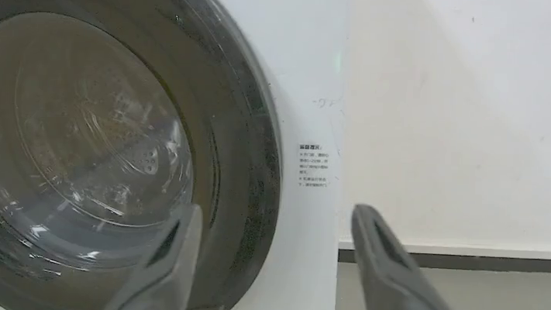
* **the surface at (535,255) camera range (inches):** 36
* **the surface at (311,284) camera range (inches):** 17
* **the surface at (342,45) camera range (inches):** 14
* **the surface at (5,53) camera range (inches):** 16
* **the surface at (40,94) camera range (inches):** 18
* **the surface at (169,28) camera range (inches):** 13
